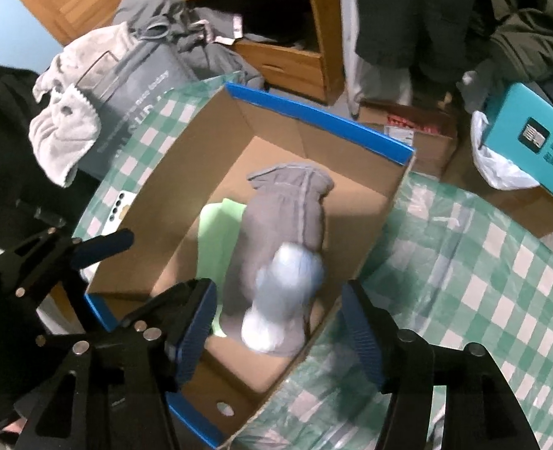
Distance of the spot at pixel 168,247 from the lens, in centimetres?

32.5 centimetres

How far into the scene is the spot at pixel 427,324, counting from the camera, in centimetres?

22.1 centimetres

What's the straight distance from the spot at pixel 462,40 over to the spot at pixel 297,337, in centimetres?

49.5 centimetres

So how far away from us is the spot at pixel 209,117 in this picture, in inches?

10.8 inches

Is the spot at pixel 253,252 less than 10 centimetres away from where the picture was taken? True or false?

false

